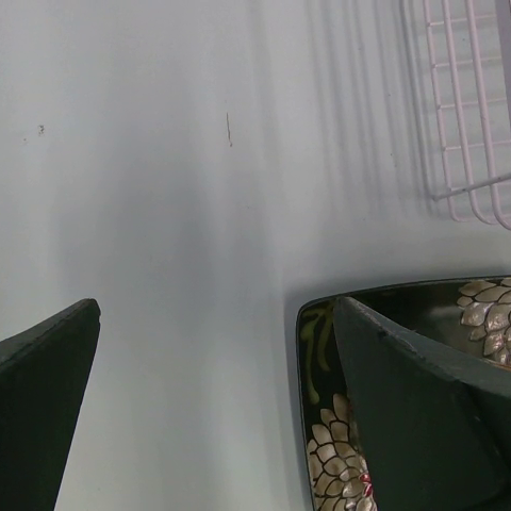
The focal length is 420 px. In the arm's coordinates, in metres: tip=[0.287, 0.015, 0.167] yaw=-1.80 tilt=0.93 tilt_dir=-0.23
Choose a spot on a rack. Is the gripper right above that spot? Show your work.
Rack: pixel (491, 50)
Going straight down, the gripper lands at: (217, 294)
Gap right in the image: about 0.208 m
Gap up in the image: about 0.182 m
Image right, in the arm's axes = (cos(yaw), sin(yaw)) = (cos(-1.80), sin(-1.80)) = (-0.227, -0.974)
Image up, in the arm's axes = (-sin(yaw), cos(yaw)) = (0.974, -0.227)
Move = gap right * image right + gap up * image up = 0.208 * (-0.227, -0.974) + 0.182 * (0.974, -0.227) = (0.130, -0.244) m
Target = tip + move = (0.287, 0.015) + (0.130, -0.244) = (0.417, -0.229) m
Length of the move = sqrt(0.130^2 + (-0.244)^2) = 0.276 m
Lined up (within 0.02 m)? 0.276 >= 0.02, so no
